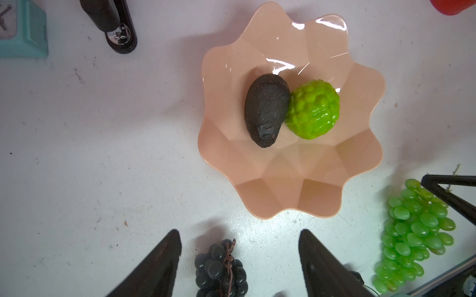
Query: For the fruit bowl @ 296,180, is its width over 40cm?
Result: no
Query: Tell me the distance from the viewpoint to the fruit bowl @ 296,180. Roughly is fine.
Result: It's about 25cm away.
